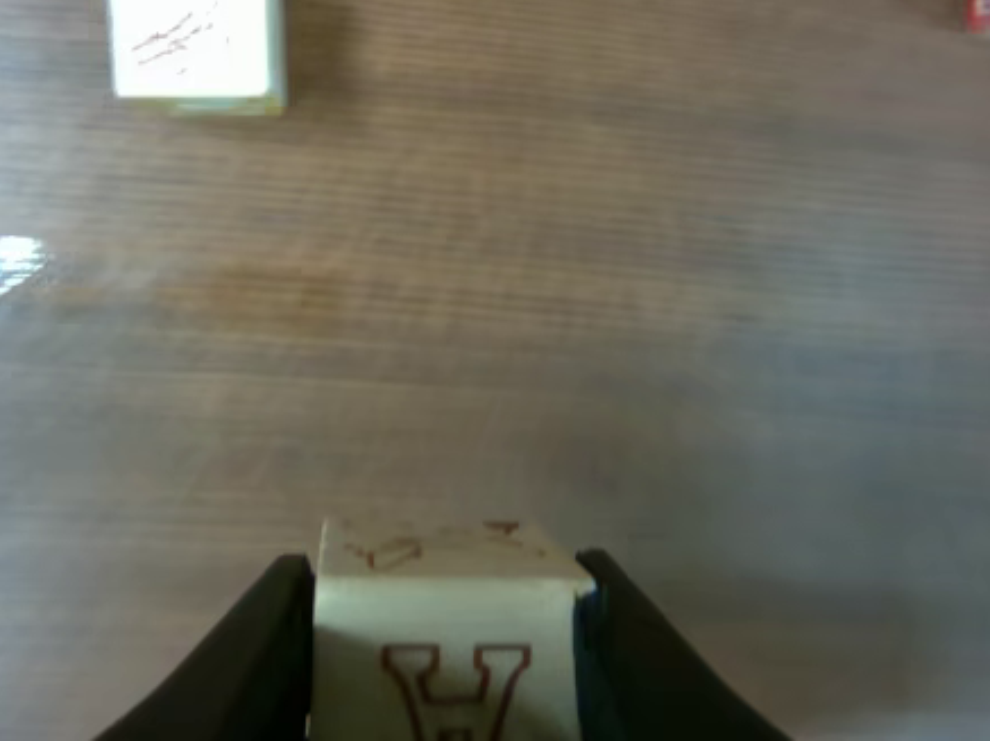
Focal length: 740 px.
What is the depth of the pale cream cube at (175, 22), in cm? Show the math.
True size ≈ 3.3 cm
Endpoints: (109, 22), (282, 22)
Size in pixels = 282 - 109 = 173 px
Distance from the camera = focal length × true size / size in pixels = 740 × 3.3 / 173 = 14.1 cm
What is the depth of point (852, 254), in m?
0.196
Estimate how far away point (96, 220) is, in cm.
17.5
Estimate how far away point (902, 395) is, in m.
0.204
